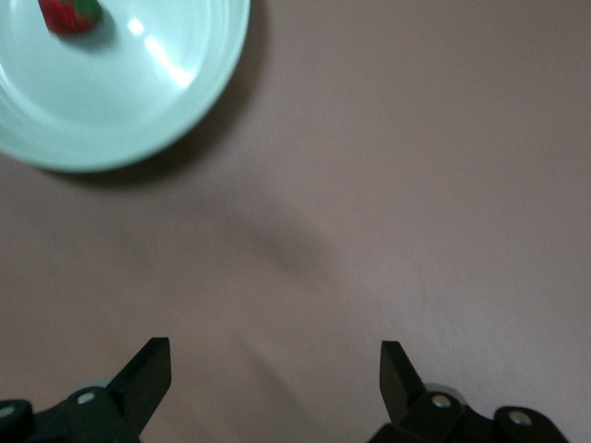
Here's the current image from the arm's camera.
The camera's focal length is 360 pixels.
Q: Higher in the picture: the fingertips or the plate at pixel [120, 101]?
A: The plate at pixel [120, 101].
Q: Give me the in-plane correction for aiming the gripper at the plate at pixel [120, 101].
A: 10.1 cm left, then 13.4 cm up.
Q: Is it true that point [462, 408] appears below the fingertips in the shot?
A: Yes.
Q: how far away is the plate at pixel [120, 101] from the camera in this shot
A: 22.2 cm.
